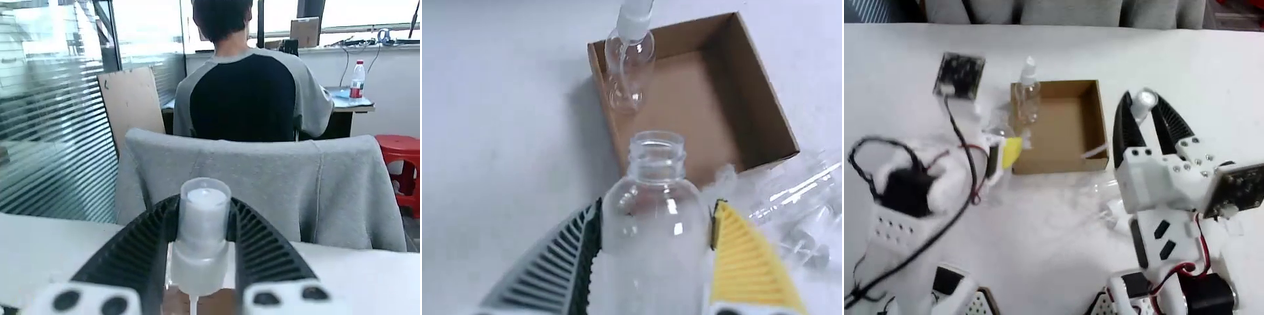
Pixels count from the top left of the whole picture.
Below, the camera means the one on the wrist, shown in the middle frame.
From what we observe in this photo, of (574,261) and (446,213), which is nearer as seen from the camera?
(574,261)

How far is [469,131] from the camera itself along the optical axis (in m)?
0.320

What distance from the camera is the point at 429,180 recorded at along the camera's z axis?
0.303 metres

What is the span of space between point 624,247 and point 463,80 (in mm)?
303

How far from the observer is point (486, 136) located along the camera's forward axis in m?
0.319

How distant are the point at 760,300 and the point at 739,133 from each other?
0.271 metres

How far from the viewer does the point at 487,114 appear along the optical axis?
326mm

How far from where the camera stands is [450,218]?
292 millimetres

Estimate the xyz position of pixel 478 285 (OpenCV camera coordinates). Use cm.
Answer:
(-13.3, 11.1, 27.6)

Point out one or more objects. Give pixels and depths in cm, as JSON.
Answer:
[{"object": "box", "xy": [705, 105], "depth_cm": 34.0}, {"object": "capped bottle", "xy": [630, 63], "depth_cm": 25.7}]

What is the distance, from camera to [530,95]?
335mm

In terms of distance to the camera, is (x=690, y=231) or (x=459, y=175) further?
(x=459, y=175)

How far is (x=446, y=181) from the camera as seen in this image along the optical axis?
30.3 centimetres

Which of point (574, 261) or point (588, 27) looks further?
point (588, 27)

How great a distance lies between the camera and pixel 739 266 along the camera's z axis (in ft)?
0.302

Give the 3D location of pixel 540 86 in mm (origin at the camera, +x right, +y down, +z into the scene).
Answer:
(-97, -76, 339)

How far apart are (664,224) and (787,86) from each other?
12.04 inches

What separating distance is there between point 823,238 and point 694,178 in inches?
5.37
